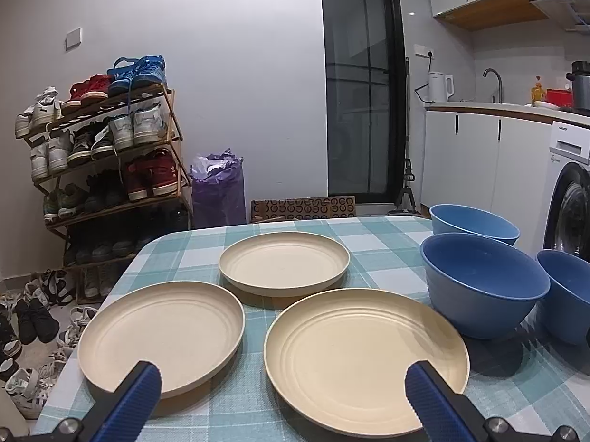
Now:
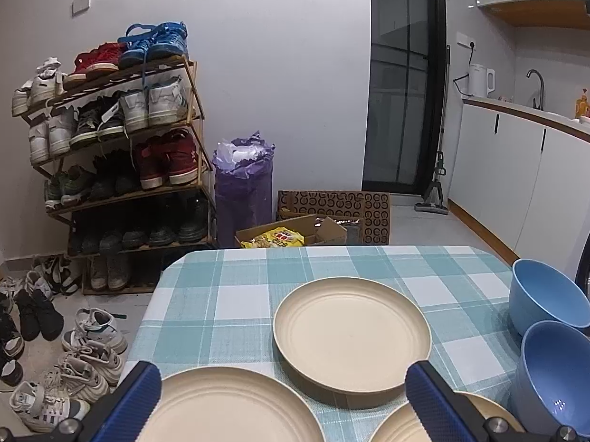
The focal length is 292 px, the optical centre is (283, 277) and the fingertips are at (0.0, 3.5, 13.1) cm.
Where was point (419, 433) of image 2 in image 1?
[334, 321]
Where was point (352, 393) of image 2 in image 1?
[276, 291]
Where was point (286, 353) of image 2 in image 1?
[228, 277]
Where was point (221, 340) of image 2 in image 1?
[181, 278]
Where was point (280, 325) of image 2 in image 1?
[226, 262]
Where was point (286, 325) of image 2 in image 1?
[230, 262]
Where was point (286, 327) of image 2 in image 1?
[230, 263]
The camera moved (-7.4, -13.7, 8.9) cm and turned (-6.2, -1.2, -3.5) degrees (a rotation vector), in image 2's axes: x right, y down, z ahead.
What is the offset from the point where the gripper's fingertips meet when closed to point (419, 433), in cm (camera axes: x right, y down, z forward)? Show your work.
Match in image 1: (334, 321)
Lens distortion: too large to triangulate
Depth by eye ≈ 23.7 cm
Right of the camera ≈ 13.5 cm
Down from the camera ≈ 15.4 cm
Offset = (right, down, depth) - fingertips = (13.5, 15.4, 23.7) - (0.0, 3.5, 13.1) = (13.5, 11.9, 10.6) cm
Would the fingertips close on that exact spot? no
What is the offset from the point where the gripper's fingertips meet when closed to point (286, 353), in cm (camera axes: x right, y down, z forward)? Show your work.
Match in image 1: (228, 277)
Lens distortion: small
Without the rotation = (228, 277) rotated by (6.2, 1.2, 3.5) degrees = (235, 242)
Shift in y = 242 - 353 = -111 px
Pixels from centre = 242 - 277 = -35 px
Depth = (focal length · move down - pixels from centre · move ahead) / shift = (292 · (-13.7) - (-35) · 8.9) / (-111) = (-4000.4 - (-311.5)) / (-111) = -3688.9 / (-111) = 33.2 cm
Right of the camera ≈ 0.4 cm
Down from the camera ≈ 8.8 cm
Offset = (right, down, depth) - fingertips = (0.4, 8.8, 33.2) - (0.0, 3.5, 13.1) = (0.4, 5.3, 20.1) cm
Would the fingertips close on that exact spot? no
